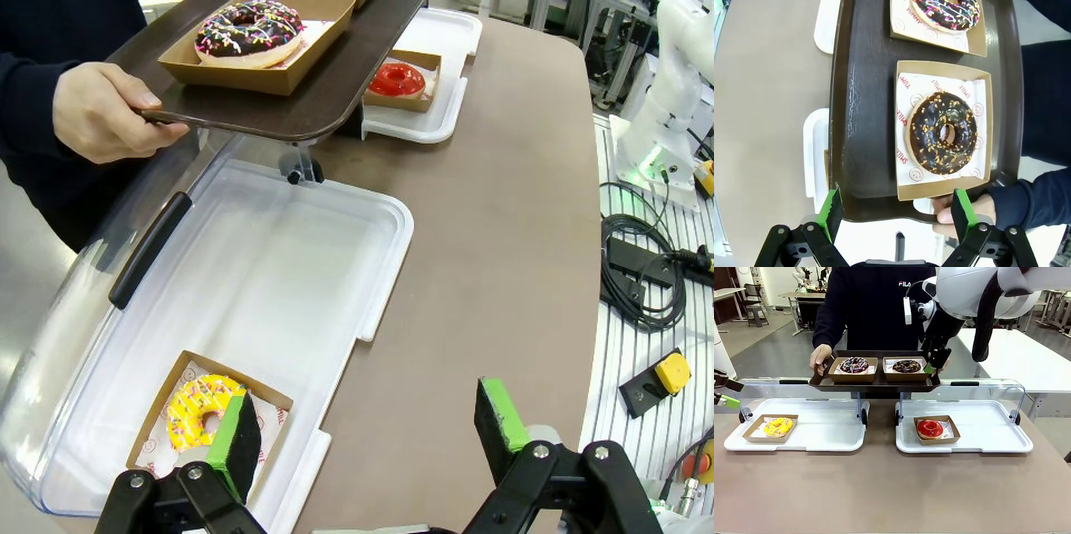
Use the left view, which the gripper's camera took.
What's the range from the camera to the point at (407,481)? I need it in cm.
34.7 cm
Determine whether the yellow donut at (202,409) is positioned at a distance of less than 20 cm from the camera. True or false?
False
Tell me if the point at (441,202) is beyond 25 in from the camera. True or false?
False
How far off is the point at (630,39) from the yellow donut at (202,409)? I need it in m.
2.477 m
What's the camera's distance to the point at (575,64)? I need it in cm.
69.8 cm
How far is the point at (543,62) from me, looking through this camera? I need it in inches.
27.2 in
